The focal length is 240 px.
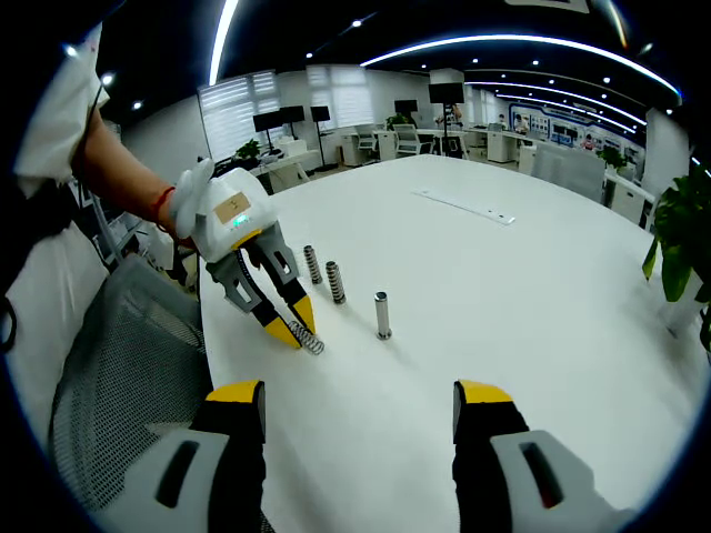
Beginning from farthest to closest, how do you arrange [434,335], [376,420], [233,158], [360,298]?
[233,158] → [360,298] → [434,335] → [376,420]

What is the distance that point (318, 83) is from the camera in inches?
145.37

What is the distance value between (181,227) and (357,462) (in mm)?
223

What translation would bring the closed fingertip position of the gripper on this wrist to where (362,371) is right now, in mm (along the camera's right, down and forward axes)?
(-1, 34, 95)

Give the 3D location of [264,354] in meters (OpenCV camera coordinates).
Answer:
(-0.112, 0.094, 0.249)

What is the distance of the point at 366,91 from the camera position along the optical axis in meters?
4.25

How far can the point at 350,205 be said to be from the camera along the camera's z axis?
59.2cm

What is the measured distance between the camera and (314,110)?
3874 millimetres

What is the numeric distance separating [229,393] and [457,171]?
966 mm

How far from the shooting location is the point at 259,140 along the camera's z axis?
374.6cm

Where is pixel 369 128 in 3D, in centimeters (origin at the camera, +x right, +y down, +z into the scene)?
(18.0, -284.8, 389.3)

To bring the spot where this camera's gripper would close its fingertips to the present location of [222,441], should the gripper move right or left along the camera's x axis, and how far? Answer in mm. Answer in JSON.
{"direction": "left", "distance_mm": 45}

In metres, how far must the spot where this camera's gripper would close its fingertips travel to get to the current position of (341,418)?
0.09

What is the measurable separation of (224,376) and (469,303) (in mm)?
312

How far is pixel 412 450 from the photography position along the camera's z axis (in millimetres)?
149

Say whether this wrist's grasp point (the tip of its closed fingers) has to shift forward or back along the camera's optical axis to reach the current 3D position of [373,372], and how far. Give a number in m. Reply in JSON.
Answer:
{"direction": "forward", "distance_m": 0.092}

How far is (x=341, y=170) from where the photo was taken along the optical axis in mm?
4406

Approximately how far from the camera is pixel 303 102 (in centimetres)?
378.3

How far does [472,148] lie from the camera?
5.04 metres

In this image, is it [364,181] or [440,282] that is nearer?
[440,282]

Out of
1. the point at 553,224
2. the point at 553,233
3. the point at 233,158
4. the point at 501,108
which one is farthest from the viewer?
the point at 501,108

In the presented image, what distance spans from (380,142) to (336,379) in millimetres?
4206

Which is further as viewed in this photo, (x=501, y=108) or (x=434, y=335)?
(x=501, y=108)

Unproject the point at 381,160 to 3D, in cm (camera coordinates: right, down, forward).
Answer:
(38.2, -204.5, 380.4)

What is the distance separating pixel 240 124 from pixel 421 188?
4534 mm

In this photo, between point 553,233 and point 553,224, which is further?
point 553,224

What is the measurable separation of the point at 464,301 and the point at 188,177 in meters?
0.31
